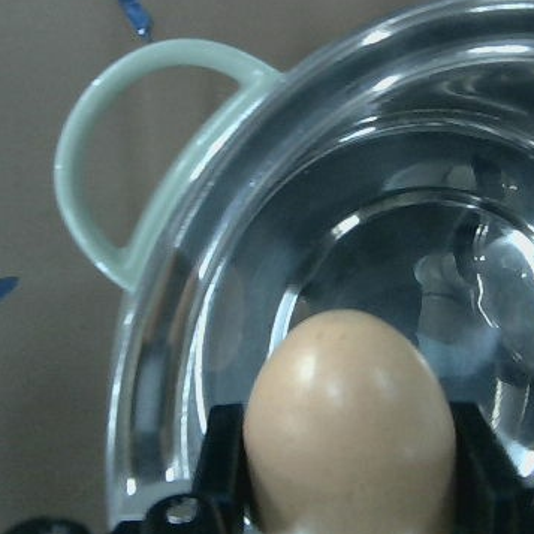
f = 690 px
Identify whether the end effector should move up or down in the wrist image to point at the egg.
Up.
